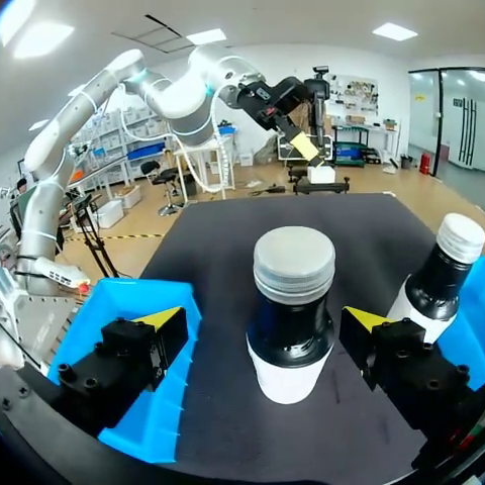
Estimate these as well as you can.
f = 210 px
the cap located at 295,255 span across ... 3.7 cm.
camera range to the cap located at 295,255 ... 9.7 cm.
